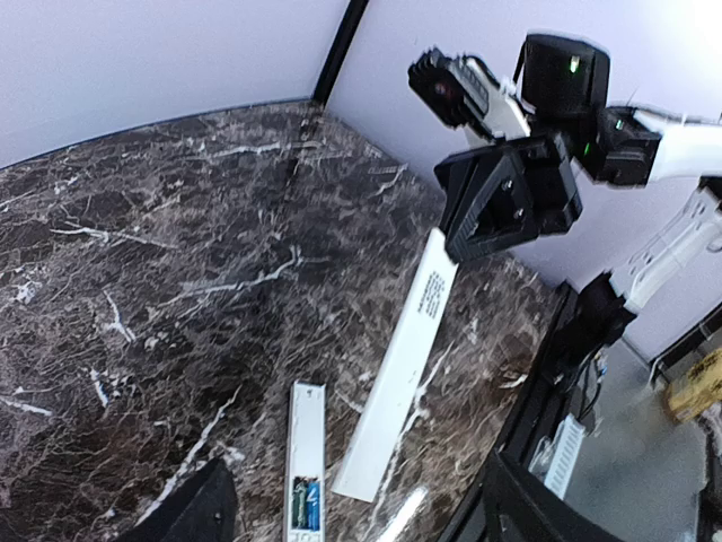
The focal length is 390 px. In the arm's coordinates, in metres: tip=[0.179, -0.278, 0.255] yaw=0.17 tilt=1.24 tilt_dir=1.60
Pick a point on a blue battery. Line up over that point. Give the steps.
Blue battery: pixel (314, 488)
Spot straight below the gripper: below the image
Error right in the image: about 0.053 m
Error up in the image: about 0.052 m
Image right, in the arm's axes = (cos(yaw), sin(yaw)) = (cos(0.17), sin(0.17)) = (0.986, 0.169)
Image up, in the arm's axes = (-sin(yaw), cos(yaw)) = (-0.169, 0.986)
Move = error right * image right + error up * image up = 0.053 * (0.986, 0.169) + 0.052 * (-0.169, 0.986) = (0.043, 0.060) m
Target = tip + move = (0.179, -0.278) + (0.043, 0.060) = (0.222, -0.218) m
Distance to move = sqrt(0.043^2 + 0.060^2) = 0.074 m
Lined up before the move (within 0.02 m)? 0.074 >= 0.02, so no
